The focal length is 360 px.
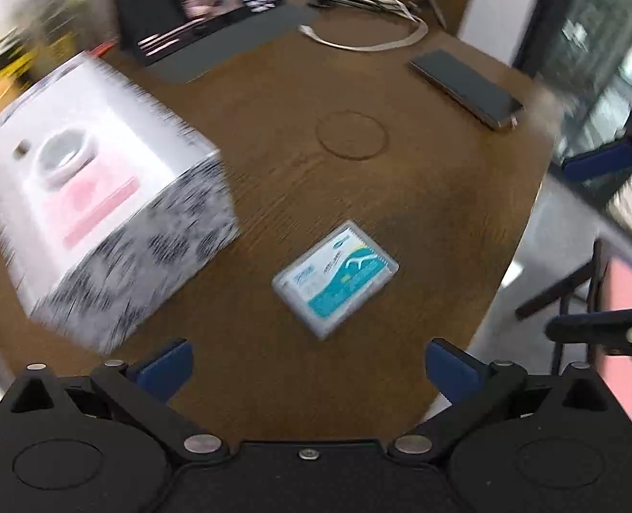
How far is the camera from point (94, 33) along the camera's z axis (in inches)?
17.18

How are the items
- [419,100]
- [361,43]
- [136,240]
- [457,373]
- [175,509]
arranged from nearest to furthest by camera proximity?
[175,509] → [457,373] → [136,240] → [419,100] → [361,43]

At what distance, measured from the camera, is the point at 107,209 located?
299 millimetres

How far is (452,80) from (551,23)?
0.856 m

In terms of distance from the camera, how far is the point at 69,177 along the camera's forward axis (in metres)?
0.315

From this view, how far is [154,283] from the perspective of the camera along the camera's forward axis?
0.241 m

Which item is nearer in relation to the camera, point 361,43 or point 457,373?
point 457,373

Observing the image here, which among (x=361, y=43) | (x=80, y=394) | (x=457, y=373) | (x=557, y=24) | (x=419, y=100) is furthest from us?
(x=557, y=24)

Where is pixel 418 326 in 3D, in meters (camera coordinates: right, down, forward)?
(0.077, 0.052, 0.260)

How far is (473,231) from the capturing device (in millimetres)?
298

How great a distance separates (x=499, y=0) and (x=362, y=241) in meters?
1.135

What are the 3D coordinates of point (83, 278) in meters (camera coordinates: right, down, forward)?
(-0.136, 0.013, 0.179)

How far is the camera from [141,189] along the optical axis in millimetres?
312

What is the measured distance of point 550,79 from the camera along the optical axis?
3.385 ft

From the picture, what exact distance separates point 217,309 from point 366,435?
14.3 centimetres

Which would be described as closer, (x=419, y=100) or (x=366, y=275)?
(x=366, y=275)

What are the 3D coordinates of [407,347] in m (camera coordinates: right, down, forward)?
(0.067, 0.066, 0.253)

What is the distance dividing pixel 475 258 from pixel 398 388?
129 millimetres

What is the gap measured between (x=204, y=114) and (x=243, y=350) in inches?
10.30

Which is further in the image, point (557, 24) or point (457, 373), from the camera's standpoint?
point (557, 24)

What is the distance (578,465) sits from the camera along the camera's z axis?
0.142ft

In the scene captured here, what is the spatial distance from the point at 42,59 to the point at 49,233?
0.999 feet

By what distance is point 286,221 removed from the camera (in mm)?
299
